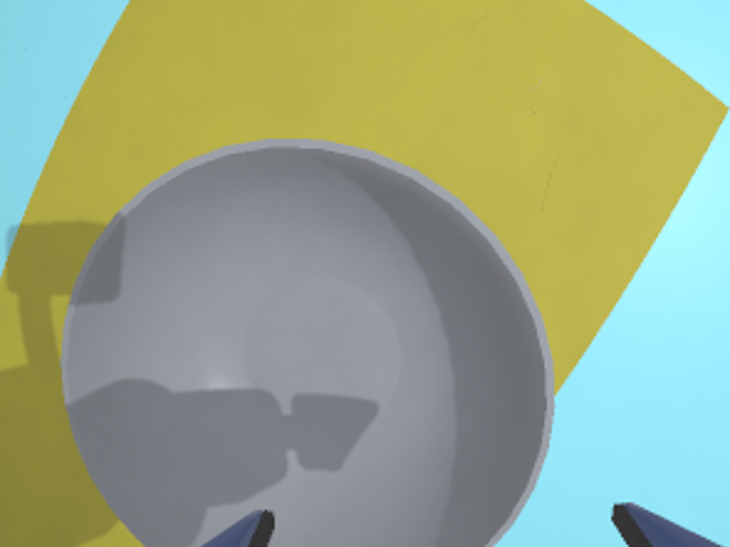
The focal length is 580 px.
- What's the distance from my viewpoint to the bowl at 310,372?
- 0.271 m
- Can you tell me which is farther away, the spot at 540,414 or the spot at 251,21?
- the spot at 251,21
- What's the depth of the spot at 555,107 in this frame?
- 0.250 m
